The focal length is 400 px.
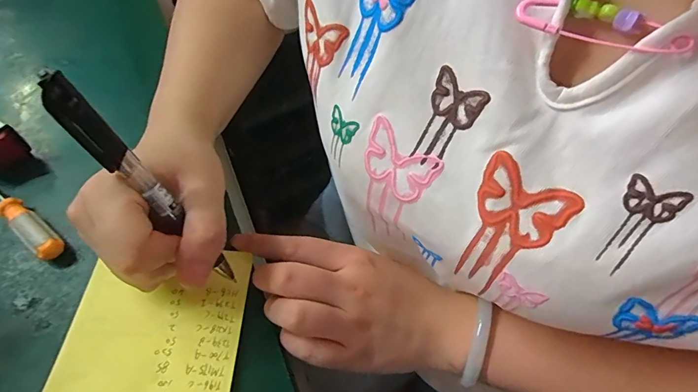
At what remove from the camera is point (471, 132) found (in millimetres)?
179

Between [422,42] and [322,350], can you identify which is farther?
[322,350]

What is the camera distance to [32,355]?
8.67 inches

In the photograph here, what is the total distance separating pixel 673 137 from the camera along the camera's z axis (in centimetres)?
13.6

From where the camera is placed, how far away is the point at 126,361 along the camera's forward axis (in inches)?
8.72

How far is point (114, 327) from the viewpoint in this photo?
232 millimetres

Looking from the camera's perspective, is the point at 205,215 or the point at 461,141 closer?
the point at 461,141

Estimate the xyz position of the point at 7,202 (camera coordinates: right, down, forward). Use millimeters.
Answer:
(-219, 4, 254)

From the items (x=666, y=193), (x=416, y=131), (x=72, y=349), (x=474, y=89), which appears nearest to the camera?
(x=666, y=193)

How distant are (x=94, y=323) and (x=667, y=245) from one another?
0.285m

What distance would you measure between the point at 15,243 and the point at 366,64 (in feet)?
0.825

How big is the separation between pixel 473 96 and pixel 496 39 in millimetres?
24

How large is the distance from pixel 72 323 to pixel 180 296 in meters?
0.060

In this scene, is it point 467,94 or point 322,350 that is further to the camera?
point 322,350

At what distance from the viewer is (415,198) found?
0.205 m

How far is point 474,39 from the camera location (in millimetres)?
169

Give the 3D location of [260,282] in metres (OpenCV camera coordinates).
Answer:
(-0.054, 0.053, 0.240)

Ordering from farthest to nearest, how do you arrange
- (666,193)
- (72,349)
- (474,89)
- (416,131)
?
(72,349), (416,131), (474,89), (666,193)

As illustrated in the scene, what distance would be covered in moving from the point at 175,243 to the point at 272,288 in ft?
0.192

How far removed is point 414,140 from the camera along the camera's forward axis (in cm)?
19.8

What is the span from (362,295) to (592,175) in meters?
0.141

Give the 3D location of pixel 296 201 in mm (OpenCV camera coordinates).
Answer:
(-105, 11, 783)

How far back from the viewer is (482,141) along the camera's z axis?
0.177 m
